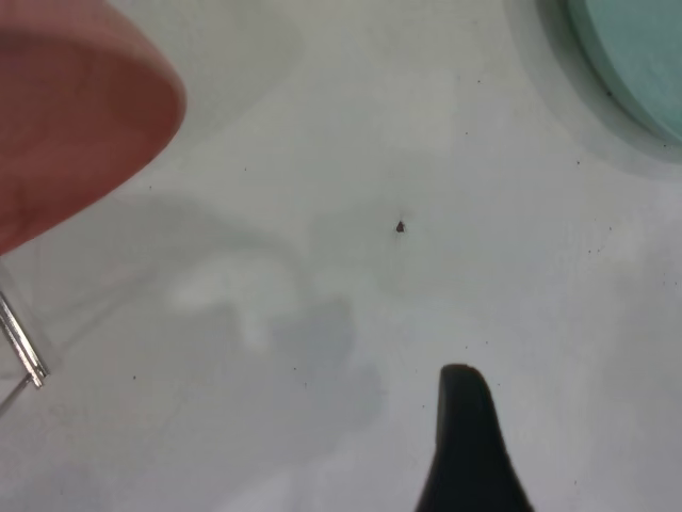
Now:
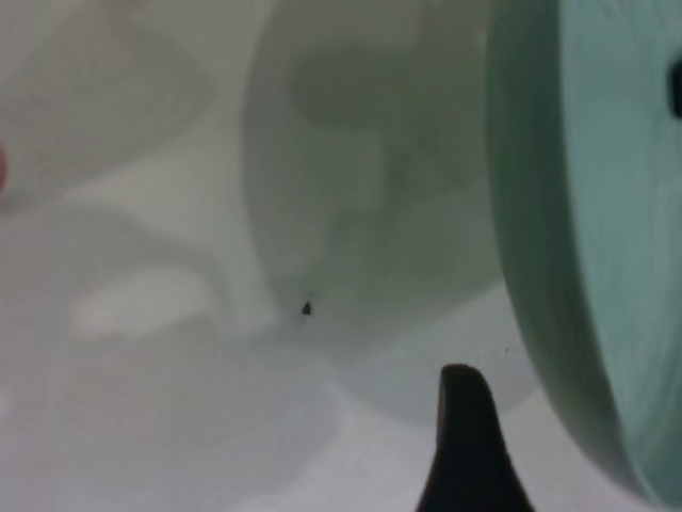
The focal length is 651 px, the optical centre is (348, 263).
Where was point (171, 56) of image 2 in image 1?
[262, 26]
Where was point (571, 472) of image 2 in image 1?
[657, 367]
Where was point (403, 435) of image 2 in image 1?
[494, 340]
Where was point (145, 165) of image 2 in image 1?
[252, 124]
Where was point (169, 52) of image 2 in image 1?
[261, 24]
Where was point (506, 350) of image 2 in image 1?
[585, 259]
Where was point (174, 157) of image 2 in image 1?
[274, 114]
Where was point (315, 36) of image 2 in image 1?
out of view
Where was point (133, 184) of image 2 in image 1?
[244, 140]
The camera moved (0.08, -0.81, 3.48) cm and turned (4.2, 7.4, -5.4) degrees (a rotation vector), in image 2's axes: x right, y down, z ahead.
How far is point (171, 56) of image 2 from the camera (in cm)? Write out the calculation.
In image 1: (262, 26)
Lens distortion: small
Corrected for the turn = (262, 26) rotated by (-4.2, -7.4, 5.4) degrees = (198, 63)
Parallax in x = 198 − 171 = 27 px
Pixels from centre = 198 − 348 = -150 px
Depth = (focal length × move right − pixels from centre × move ahead) / parallax = (651 × 0.08 − (-150) × 3.48) / 27 = (52.08 − (-522)) / 27 = 574.08 / 27 = 21.3 cm
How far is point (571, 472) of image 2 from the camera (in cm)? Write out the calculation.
In image 1: (657, 367)
Lens distortion: small
Corrected for the turn = (657, 367) rotated by (-4.2, -7.4, 5.4) degrees = (551, 434)
Parallax in y = 434 − 472 = -38 px
Pixels from centre = 434 − 263 = 171 px
Depth = (focal length × move down − pixels from centre × move ahead) / parallax = (651 × (-0.81) − 171 × 3.48) / (-38) = (-527.31 − 595.08) / (-38) = -1122.39 / (-38) = 29.5 cm
